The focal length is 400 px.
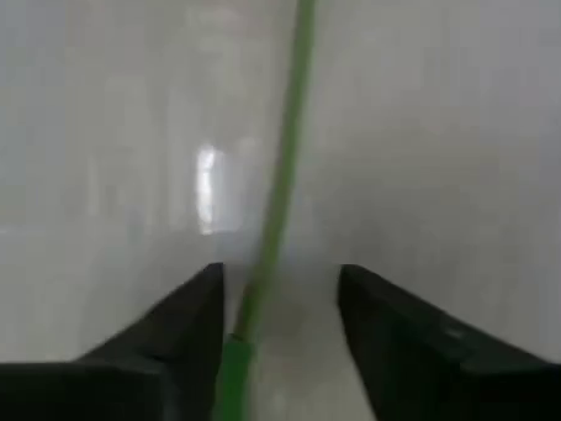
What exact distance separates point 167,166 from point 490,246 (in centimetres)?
7.9

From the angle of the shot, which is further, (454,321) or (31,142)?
(31,142)

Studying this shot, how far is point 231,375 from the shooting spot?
0.101 metres

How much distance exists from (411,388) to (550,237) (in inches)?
2.04

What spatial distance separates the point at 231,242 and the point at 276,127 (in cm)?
3.0

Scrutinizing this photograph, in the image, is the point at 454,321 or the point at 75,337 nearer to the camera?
the point at 454,321

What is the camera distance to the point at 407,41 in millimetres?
94

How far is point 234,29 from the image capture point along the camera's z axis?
95 mm

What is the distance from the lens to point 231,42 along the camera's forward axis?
9.5 centimetres

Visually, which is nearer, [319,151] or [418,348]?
[418,348]

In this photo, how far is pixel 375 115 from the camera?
95 mm

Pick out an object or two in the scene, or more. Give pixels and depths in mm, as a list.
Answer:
- green stem (279,184): 97 mm

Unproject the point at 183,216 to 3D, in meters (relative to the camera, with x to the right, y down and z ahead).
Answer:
(-0.025, 0.002, 0.099)

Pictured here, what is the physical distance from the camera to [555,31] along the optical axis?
0.303 feet

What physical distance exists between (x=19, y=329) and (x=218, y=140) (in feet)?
0.249

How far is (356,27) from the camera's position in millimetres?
94

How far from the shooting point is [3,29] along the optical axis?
0.097m

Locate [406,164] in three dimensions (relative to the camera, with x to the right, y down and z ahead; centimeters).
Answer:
(2.9, -1.1, 9.6)
